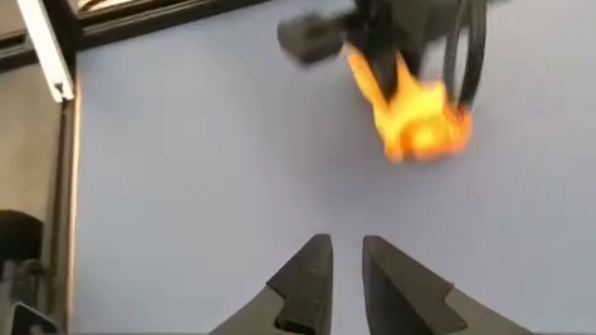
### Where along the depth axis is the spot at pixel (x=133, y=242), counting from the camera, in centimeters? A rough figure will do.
34 cm or so.

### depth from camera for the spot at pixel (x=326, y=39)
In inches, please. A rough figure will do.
About 13 in from the camera.

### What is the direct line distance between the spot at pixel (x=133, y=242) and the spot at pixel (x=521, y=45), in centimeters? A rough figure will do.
Around 43 cm, point to point.

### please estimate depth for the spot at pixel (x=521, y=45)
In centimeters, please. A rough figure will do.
The camera is 44 cm from the spot at pixel (x=521, y=45).

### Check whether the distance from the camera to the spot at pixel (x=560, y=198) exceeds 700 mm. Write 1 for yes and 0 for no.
0

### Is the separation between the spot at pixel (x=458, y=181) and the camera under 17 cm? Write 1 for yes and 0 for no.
0

